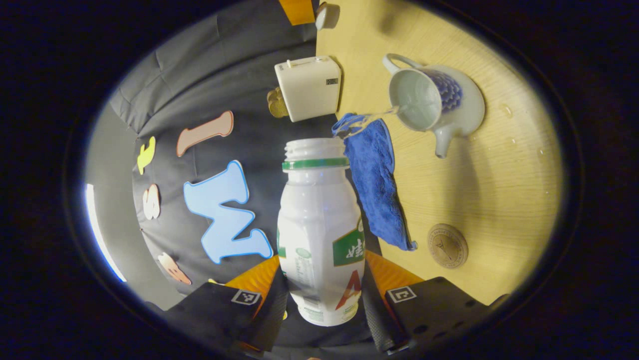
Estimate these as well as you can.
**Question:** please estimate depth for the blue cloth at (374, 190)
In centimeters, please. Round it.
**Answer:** 32 cm

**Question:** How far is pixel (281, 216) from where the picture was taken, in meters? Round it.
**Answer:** 0.09 m

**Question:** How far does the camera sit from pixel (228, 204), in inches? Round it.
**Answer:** 16 in

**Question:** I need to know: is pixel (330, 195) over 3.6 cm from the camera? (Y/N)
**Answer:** Y

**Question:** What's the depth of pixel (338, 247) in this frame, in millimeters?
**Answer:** 79 mm

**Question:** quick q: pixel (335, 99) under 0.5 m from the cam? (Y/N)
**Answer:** Y

